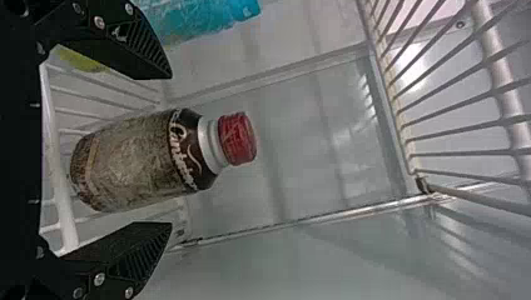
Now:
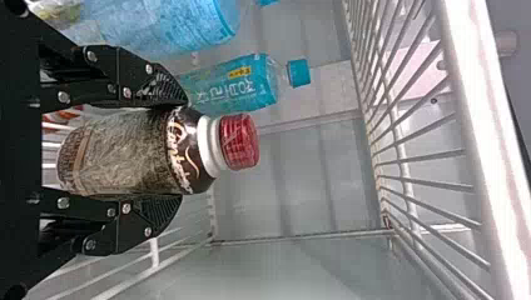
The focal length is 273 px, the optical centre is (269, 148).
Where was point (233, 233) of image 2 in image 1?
[212, 226]
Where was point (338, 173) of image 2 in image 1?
[345, 131]
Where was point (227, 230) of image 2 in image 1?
[202, 224]
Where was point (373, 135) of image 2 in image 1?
[389, 74]
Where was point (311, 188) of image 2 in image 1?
[311, 155]
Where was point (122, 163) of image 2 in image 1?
moved
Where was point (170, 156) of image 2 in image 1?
moved
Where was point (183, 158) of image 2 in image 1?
moved
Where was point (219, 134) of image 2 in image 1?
moved
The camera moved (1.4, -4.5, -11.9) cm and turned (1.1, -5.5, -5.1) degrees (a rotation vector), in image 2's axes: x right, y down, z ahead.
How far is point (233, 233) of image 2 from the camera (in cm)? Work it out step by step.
Same point in image 1: (212, 226)
Lens distortion: small
With the camera's turn undone = (212, 226) rotated by (-1.1, 5.5, 5.1) degrees = (232, 226)
Shift in y = 226 - 233 = -7 px, too small to triangulate
Depth by eye ≈ 47.3 cm
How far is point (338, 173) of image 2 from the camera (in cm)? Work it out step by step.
Same point in image 1: (345, 131)
Lens distortion: small
With the camera's turn undone = (345, 131) rotated by (-1.1, 5.5, 5.1) degrees = (375, 144)
Shift in x = 375 - 338 = 37 px
Pixels from centre = 375 - 269 = 106 px
Depth = (focal length · move right - pixels from centre · move ahead) / shift = (273 · 1.4 - 106 · (-11.9)) / 37 = (382.2 - (-1261.4)) / 37 = 1643.6 / 37 = 44.4 cm
